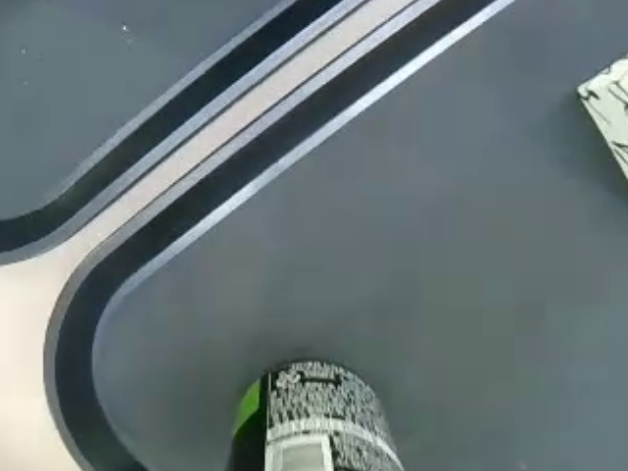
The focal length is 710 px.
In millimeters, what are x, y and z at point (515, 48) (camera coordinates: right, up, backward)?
(67, 64, -228)

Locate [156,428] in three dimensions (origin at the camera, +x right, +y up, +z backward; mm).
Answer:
(-57, -69, -244)

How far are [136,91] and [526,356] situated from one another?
0.536 feet

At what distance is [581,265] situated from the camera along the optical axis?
0.240 meters

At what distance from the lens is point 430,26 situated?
226mm

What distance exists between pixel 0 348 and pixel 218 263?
89mm

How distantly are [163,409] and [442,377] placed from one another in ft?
0.329

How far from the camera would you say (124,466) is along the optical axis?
0.793 feet

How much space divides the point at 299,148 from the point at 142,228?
5.9cm

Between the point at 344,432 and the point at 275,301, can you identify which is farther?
the point at 275,301

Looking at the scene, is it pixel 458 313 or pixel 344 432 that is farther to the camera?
pixel 458 313

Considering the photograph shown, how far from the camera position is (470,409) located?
247mm

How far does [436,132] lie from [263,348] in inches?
3.69

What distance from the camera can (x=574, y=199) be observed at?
23.6 cm

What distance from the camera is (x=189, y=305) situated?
23.8 cm

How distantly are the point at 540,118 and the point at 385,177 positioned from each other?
5.7 centimetres

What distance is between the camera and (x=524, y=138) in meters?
0.233

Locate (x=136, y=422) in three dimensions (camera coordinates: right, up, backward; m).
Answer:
(-0.064, -0.067, -0.244)

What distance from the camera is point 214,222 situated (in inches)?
9.22

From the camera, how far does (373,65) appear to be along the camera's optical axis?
0.228m
